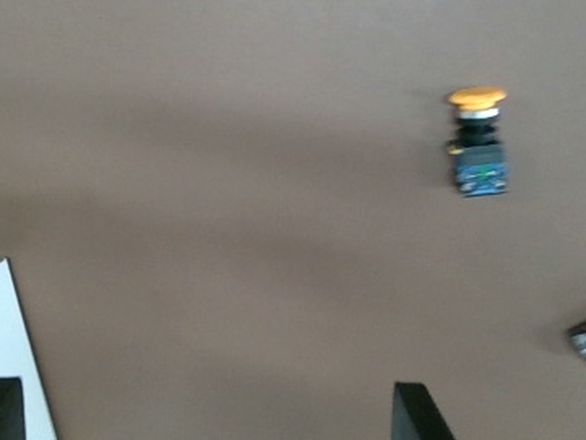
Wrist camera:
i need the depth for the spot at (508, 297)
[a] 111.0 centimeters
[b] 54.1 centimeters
[b] 54.1 centimeters

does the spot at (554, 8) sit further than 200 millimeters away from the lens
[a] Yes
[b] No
[a] Yes

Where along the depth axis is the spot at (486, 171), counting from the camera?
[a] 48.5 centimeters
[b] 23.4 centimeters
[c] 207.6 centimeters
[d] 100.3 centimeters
[a] 48.5 centimeters

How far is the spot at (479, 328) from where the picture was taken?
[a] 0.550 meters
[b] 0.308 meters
[a] 0.550 meters

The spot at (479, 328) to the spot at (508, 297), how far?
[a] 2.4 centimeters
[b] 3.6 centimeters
[b] 3.6 centimeters

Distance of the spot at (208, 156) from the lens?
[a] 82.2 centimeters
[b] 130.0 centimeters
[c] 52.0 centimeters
[c] 52.0 centimeters

